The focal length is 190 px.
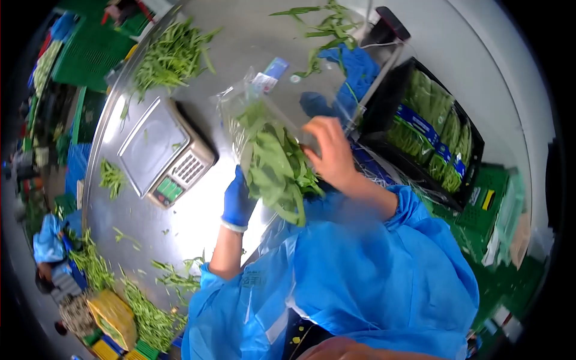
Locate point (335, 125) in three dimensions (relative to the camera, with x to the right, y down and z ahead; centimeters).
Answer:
(10.2, -10.6, 30.3)

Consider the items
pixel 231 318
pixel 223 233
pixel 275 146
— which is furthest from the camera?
pixel 223 233

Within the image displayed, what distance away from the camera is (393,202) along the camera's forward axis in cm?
32.5

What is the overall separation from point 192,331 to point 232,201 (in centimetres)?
26.8

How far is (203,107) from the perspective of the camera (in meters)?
0.631

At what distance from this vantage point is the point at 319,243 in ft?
0.869

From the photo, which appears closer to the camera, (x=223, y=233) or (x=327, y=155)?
(x=327, y=155)

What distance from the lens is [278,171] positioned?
0.308 m

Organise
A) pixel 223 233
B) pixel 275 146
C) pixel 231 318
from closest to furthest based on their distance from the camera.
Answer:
pixel 231 318
pixel 275 146
pixel 223 233

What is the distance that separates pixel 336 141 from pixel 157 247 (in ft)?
3.149

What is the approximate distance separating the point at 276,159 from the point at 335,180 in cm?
12.3

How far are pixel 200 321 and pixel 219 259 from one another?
0.601ft

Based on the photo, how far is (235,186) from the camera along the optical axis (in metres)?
0.387

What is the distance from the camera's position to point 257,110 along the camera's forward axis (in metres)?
0.461

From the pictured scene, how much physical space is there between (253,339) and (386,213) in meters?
0.325

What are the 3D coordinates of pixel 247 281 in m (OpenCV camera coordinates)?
(-0.048, 0.153, 0.263)

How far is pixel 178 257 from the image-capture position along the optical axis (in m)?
0.782

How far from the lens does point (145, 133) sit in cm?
56.7

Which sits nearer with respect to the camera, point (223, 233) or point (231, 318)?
point (231, 318)

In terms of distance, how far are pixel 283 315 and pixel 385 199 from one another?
0.293 metres

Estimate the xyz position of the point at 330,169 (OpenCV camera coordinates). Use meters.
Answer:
(0.095, -0.029, 0.325)

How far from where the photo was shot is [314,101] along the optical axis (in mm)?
583
